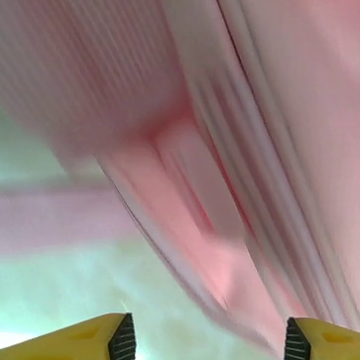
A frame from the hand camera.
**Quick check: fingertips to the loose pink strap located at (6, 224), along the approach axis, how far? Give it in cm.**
Close to 5.8cm.

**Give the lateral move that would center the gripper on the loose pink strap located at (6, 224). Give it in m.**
0.078m to the left or so.

